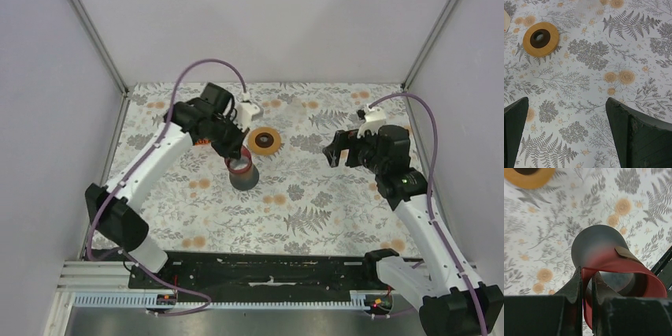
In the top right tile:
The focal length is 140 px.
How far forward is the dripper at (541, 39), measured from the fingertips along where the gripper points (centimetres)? 29.8 cm
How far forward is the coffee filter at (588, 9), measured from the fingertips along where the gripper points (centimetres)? 37.9 cm
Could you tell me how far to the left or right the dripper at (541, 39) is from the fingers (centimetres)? left 7.9 cm
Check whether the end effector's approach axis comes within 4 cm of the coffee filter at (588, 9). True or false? false
